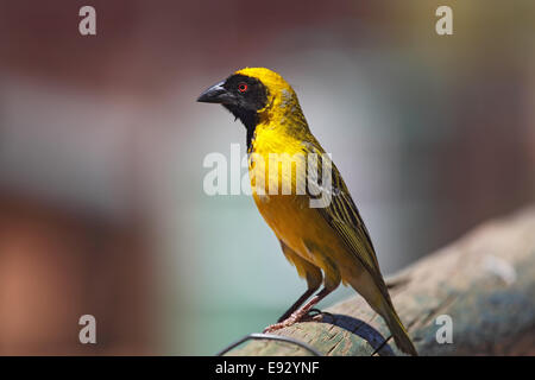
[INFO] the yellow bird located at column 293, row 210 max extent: 13 cm
